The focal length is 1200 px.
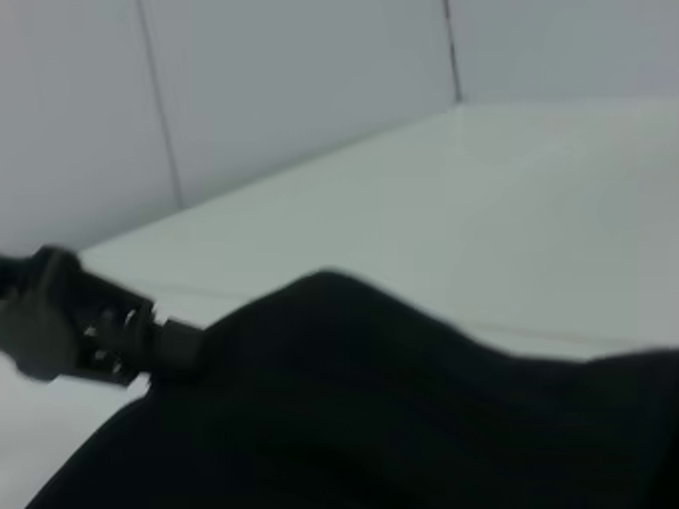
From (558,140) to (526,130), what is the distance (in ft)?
0.266

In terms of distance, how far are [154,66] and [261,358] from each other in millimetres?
669

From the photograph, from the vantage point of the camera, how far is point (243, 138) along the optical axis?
120.9 cm

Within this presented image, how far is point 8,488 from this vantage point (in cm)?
58.3

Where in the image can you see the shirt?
(454, 508)

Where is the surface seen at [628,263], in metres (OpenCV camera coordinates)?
(0.178, 0.005, 0.761)

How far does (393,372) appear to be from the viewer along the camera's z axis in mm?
501

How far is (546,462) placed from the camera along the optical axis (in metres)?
0.441

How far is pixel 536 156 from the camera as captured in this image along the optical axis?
1.093 m

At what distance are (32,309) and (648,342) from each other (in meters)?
0.308

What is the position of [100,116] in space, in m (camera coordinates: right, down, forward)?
(-0.220, -0.127, 1.096)

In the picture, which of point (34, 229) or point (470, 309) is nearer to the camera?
point (470, 309)

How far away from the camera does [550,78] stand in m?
1.315

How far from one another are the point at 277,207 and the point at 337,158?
178 millimetres

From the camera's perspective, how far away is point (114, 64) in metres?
1.099

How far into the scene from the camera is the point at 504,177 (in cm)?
104.0

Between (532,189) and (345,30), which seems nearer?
(532,189)

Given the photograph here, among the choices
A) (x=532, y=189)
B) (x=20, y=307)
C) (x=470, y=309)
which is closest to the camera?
(x=20, y=307)
